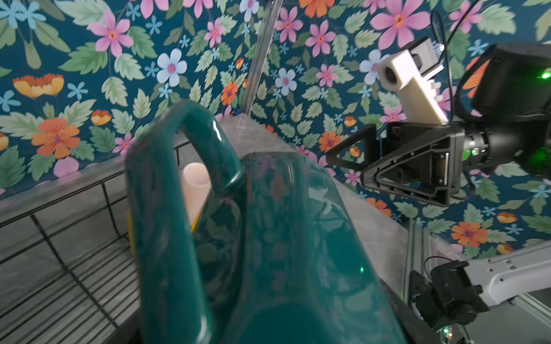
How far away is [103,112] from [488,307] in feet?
2.720

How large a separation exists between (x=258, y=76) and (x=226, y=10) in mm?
267

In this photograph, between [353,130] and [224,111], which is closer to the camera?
[353,130]

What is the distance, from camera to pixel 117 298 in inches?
14.05

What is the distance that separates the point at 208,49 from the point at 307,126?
0.410m

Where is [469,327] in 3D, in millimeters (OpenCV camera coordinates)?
(466, 347, 546)

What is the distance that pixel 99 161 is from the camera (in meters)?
0.531

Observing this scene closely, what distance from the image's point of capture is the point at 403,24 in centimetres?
56.8

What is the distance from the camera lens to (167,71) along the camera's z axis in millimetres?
547

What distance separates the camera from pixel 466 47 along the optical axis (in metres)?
0.524

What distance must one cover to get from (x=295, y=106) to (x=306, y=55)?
0.556 feet

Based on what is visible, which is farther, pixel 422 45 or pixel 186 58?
pixel 186 58

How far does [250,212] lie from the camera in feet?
0.259

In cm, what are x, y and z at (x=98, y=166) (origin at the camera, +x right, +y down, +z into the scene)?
(-40.9, -1.2, 52.2)

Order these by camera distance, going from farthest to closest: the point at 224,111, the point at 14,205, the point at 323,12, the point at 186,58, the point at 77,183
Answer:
1. the point at 224,111
2. the point at 323,12
3. the point at 186,58
4. the point at 77,183
5. the point at 14,205

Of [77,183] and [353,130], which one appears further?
[353,130]

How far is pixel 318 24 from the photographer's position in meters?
0.671

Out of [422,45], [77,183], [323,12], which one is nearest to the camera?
[422,45]

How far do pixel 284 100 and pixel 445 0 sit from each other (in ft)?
1.669

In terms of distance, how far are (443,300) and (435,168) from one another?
38.1cm

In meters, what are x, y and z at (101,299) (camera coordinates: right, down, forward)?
(-0.265, 0.181, 0.350)

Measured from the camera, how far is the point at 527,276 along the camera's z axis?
0.357m

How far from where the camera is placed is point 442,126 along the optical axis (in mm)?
209
